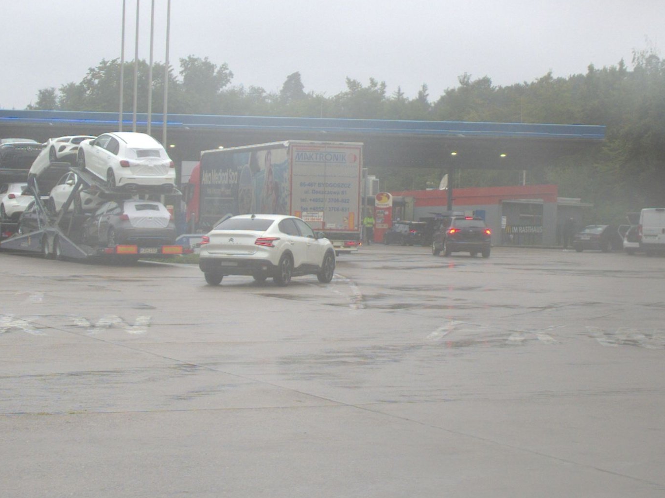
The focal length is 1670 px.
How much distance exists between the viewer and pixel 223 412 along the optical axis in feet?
40.5

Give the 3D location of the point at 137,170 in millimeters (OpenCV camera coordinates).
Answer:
(-5308, -2123, 45163)

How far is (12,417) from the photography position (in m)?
11.6

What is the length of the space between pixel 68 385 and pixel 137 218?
31.6 meters

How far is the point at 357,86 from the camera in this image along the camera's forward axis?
55232 mm

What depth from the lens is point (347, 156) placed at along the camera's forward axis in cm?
5528

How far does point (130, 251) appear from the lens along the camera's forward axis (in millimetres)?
45023

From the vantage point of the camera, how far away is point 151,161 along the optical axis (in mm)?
45198

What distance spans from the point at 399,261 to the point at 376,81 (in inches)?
235

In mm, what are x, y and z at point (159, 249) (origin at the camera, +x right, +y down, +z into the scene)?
(-4702, 20, 45162)

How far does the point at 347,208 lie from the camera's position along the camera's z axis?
182ft

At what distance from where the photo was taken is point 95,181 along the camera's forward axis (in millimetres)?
47665

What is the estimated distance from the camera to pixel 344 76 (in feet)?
180

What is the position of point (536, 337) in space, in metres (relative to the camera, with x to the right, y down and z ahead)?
(2.56, 1.10, 20.96)
